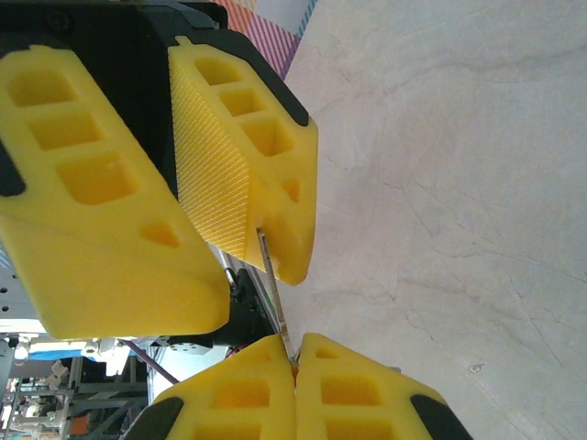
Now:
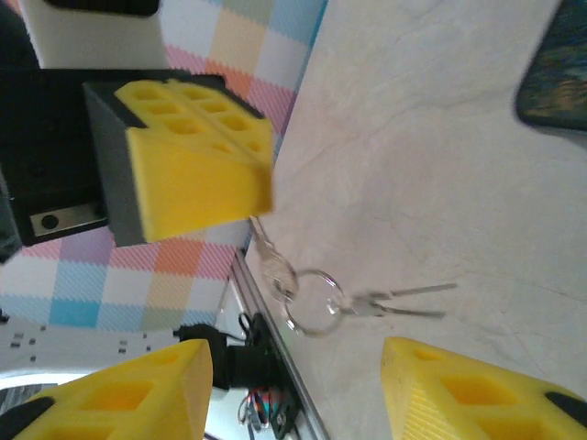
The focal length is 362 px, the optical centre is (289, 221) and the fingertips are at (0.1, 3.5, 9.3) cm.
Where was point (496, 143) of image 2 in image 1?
[536, 116]
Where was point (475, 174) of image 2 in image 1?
[507, 148]
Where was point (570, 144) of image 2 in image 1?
out of view
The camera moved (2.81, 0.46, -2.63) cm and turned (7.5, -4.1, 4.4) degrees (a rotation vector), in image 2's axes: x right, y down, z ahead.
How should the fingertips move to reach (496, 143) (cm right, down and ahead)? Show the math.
Match in image 1: (536, 116)
Lens distortion: small
Without the rotation = (536, 116) rotated by (-7.5, 4.1, -4.4) degrees = (559, 142)
Parallax in x = 559 - 496 = 63 px
Pixels from centre = 559 - 289 = 270 px
Depth = (focal length * move right - pixels from centre * move ahead) / parallax = (362 * 2.81 - 270 * (-2.63)) / 63 = (1017.22 - (-710.1)) / 63 = 1727.32 / 63 = 27.4 cm
Right of the camera ~ 15.9 cm
Down from the camera ~ -6.0 cm
Offset = (right, down, depth) - fingertips = (15.9, -6.0, 27.4) - (0.1, 3.5, 9.3) = (15.8, -9.5, 18.1) cm
Between the fingers? no
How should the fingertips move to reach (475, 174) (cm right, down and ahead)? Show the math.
Match in image 1: (507, 148)
Lens distortion: small
Without the rotation = (507, 148) rotated by (-7.5, 4.1, -4.4) degrees = (534, 176)
Parallax in x = 534 - 475 = 59 px
Pixels from centre = 534 - 289 = 245 px
Depth = (focal length * move right - pixels from centre * move ahead) / parallax = (362 * 2.81 - 245 * (-2.63)) / 59 = (1017.22 - (-644.35)) / 59 = 1661.57 / 59 = 28.2 cm
Right of the camera ~ 14.7 cm
Down from the camera ~ -3.7 cm
Offset = (right, down, depth) - fingertips = (14.7, -3.7, 28.2) - (0.1, 3.5, 9.3) = (14.6, -7.2, 18.9) cm
Between the fingers? no
